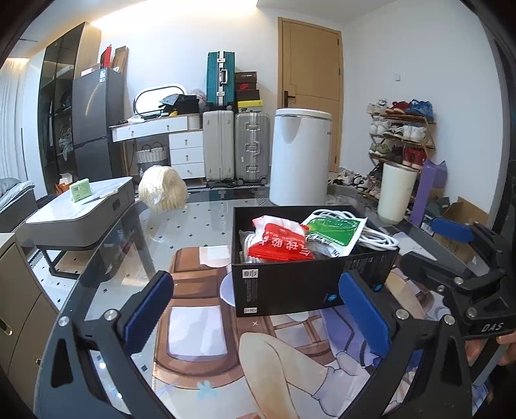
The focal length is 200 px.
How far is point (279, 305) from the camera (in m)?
0.172
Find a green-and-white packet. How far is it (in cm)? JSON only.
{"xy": [335, 230], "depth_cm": 20.2}
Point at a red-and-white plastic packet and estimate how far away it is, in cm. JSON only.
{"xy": [281, 245], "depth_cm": 16.5}
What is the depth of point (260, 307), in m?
0.171
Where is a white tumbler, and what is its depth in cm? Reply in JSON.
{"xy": [397, 193], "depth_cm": 34.4}
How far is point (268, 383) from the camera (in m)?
0.114
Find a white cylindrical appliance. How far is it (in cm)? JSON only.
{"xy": [298, 161], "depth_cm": 39.9}
